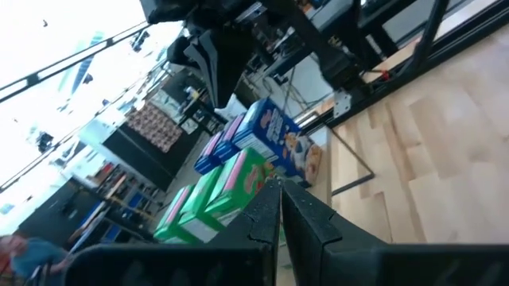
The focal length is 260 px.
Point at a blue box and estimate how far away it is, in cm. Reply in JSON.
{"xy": [267, 132], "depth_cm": 32.4}
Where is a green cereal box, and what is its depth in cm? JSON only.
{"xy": [170, 233], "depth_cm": 29.7}
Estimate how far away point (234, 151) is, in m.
0.35
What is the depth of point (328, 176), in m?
0.35
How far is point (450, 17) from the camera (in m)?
0.62
